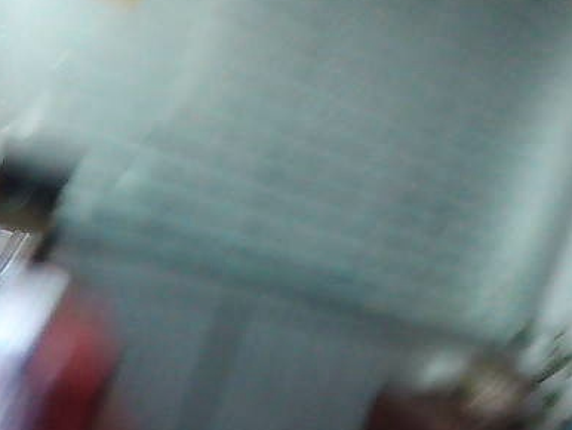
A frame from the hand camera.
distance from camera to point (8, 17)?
~1295 millimeters

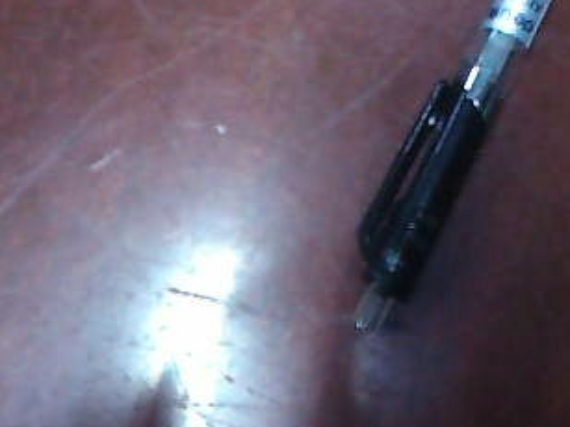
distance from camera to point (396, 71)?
~186 millimeters

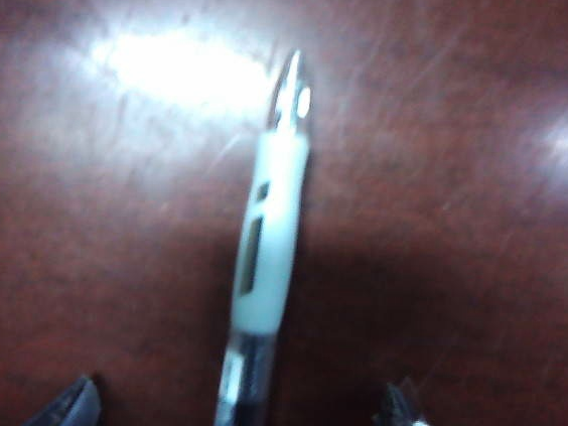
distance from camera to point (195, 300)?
~102 millimeters

